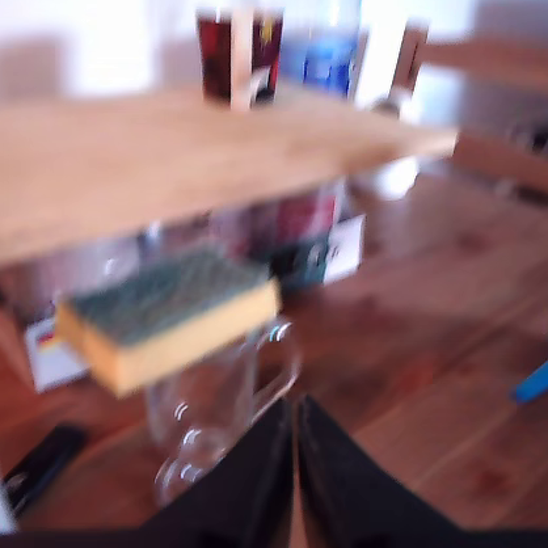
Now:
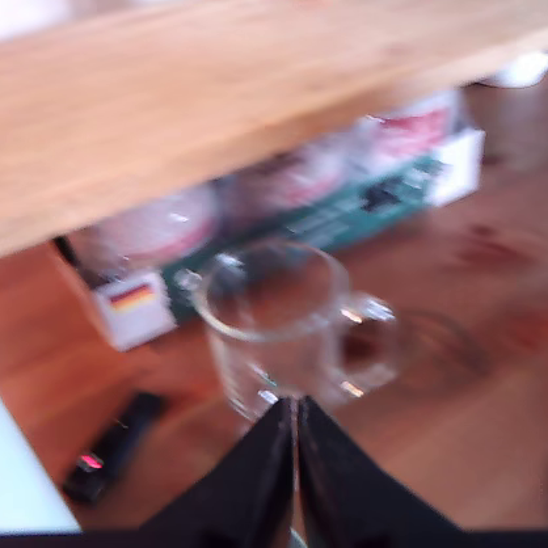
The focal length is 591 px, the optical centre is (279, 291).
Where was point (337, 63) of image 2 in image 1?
[251, 152]
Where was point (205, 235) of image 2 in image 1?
hidden
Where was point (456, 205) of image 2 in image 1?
[344, 282]
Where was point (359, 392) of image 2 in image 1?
hidden
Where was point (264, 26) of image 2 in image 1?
[187, 122]
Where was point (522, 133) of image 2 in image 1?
[396, 231]
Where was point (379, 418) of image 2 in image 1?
hidden
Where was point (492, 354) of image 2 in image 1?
[379, 395]
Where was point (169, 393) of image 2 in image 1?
[88, 431]
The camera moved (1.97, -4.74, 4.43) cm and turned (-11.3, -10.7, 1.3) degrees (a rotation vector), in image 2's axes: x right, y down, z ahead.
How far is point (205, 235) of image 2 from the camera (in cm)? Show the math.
In image 1: hidden, so can't triangulate
Depth by eye ≈ 40.2 cm
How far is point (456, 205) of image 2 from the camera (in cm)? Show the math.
In image 1: (344, 282)
Lens distortion: small
Corrected for the turn = (344, 282) rotated by (11.3, 10.7, -1.3) degrees = (461, 158)
Shift in y = 158 − 205 = -47 px
Pixels from centre = 158 − 291 = -133 px
Depth = (focal length × move down − pixels from centre × move ahead) / shift = (591 × (-4.74) − (-133) × 4.43) / (-47) = (-2801.34 − (-589.19)) / (-47) = -2212.15 / (-47) = 47.1 cm
